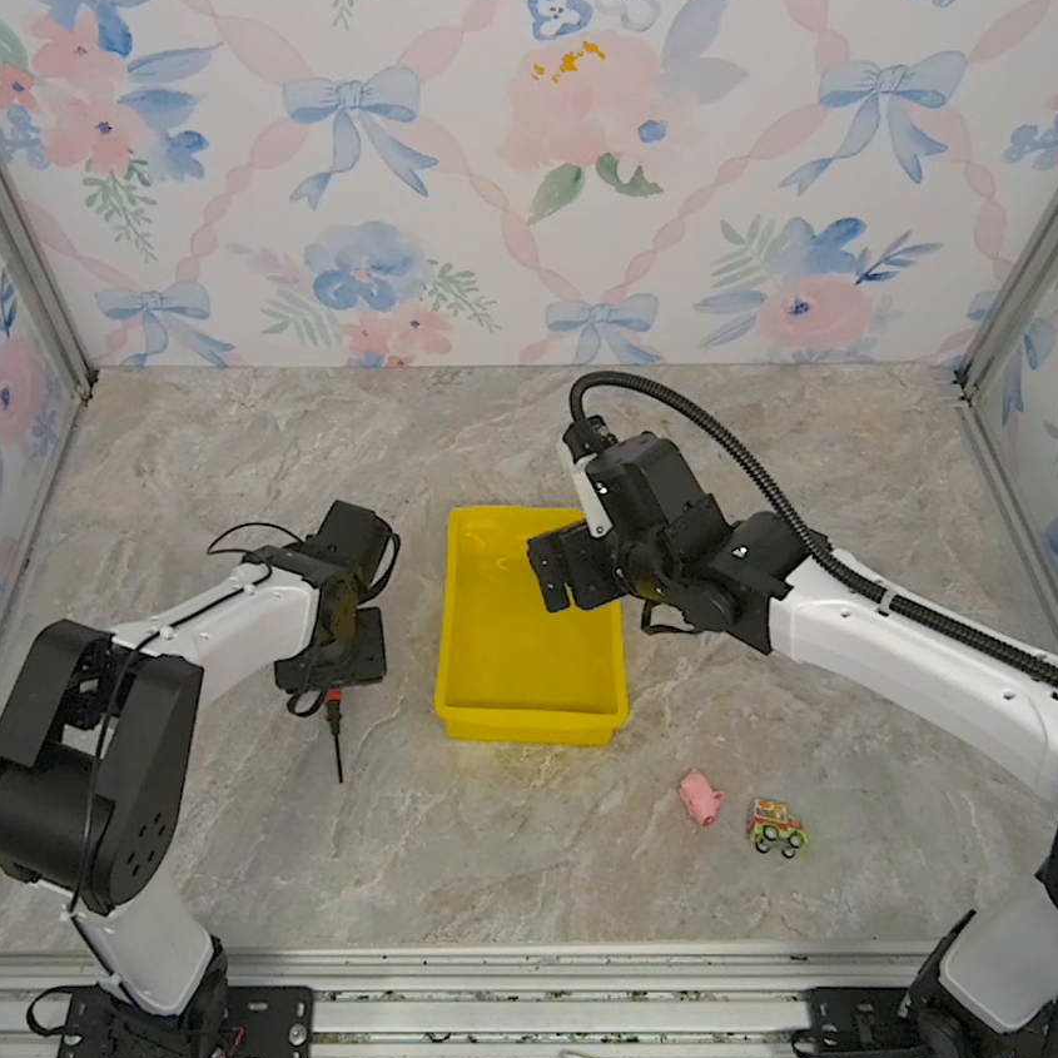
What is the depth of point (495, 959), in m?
0.817
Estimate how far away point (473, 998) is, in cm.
78.6
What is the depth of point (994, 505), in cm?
111.0
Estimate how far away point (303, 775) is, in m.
0.895
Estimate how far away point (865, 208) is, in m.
1.072
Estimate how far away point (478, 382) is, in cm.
122.2
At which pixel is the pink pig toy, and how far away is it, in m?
(696, 793), 0.860 m
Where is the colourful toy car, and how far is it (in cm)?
(769, 825), 84.0 cm
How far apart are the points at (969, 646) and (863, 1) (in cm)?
67.9
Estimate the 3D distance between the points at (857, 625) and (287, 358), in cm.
88.1
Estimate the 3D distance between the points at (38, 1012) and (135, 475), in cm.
57.3
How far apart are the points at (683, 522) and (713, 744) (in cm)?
37.5
